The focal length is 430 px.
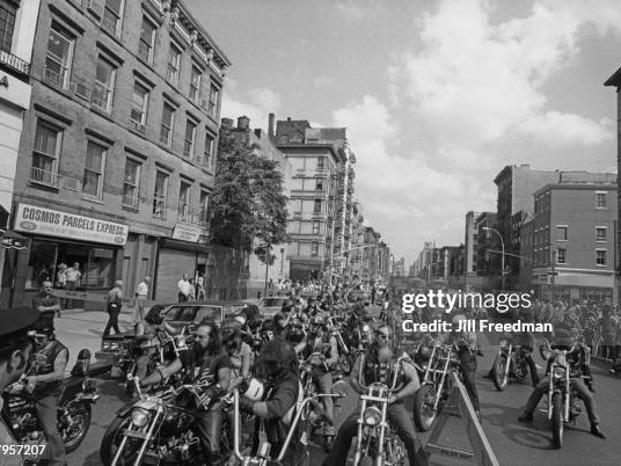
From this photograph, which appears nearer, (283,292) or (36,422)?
(36,422)

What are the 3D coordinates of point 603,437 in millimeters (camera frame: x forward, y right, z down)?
(6769, 4738, 3311)

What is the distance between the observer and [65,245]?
17443 millimetres

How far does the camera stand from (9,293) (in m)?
14.9

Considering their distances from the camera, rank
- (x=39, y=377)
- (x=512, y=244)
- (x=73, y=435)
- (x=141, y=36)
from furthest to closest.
(x=512, y=244) > (x=141, y=36) > (x=73, y=435) > (x=39, y=377)

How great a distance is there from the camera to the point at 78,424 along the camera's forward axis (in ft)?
19.1

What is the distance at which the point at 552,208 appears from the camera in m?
52.3

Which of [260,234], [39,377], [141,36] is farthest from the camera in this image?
[260,234]

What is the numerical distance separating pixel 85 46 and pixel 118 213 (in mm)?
7134

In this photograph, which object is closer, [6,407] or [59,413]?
[6,407]

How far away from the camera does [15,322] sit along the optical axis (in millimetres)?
2358

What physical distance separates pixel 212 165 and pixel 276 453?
26116mm

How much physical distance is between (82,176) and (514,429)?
17708mm

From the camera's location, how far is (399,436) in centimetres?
486

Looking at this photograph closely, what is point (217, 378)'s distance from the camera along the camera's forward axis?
5.24 m

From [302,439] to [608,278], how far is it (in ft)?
183

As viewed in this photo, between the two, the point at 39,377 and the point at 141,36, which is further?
the point at 141,36

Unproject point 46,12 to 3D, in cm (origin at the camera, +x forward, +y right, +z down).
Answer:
(1604, -967, -811)

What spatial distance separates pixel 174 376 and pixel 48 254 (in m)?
13.2

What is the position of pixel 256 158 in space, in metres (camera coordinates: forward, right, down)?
(32.09, -4.00, -5.58)

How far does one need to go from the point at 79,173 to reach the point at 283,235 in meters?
17.6

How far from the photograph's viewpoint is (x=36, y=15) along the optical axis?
51.1 ft

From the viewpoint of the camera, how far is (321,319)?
1137 centimetres
